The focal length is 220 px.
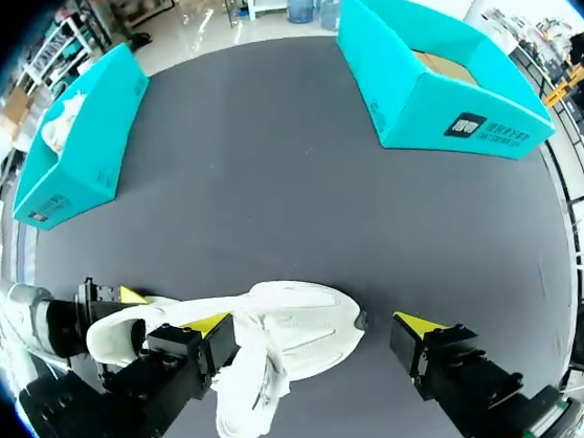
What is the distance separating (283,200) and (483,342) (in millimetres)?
364

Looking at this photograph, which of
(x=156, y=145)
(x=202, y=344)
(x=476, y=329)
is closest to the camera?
(x=202, y=344)

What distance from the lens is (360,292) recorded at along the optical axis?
0.232 m

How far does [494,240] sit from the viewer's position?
234mm

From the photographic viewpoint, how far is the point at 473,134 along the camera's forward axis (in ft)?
0.730

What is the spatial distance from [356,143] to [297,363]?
0.900 feet

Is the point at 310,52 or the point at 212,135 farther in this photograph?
the point at 310,52

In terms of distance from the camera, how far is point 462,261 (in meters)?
0.231

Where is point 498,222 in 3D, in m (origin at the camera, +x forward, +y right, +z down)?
(0.241, 0.335, -0.003)

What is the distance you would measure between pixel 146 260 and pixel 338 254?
259mm

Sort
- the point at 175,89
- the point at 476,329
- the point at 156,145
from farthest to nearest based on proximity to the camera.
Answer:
the point at 175,89 > the point at 156,145 > the point at 476,329

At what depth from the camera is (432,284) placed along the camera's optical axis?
8.95 inches

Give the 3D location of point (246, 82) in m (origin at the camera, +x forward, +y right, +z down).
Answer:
(0.323, -0.084, -0.237)

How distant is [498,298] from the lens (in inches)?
8.28

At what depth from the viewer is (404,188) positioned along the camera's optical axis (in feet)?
0.857

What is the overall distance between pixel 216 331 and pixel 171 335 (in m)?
0.024

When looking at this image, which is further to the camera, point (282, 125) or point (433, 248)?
point (282, 125)

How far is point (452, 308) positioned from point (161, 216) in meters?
0.416

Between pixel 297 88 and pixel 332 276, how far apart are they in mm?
288

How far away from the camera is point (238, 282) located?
242 mm

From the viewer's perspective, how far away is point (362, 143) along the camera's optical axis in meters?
0.280

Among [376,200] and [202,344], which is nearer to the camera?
[202,344]

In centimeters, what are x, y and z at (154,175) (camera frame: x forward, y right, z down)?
(28.6, -21.2, -7.0)
